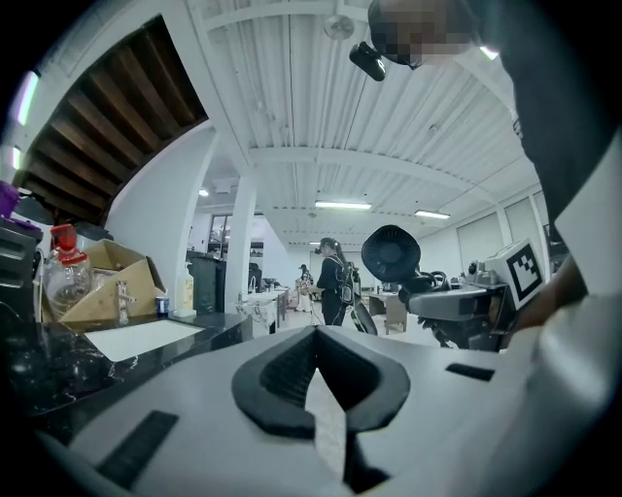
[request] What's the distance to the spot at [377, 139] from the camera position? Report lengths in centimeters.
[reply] approx. 162.1 centimeters
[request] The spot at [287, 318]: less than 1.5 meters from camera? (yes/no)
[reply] no
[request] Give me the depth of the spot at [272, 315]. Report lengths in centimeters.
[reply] approx. 154.6 centimeters
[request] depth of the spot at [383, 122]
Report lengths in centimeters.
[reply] approx. 135.0 centimeters
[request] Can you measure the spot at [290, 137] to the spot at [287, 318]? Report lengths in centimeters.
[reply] approx. 398.0 centimeters
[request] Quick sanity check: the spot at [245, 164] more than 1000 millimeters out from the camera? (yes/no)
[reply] yes
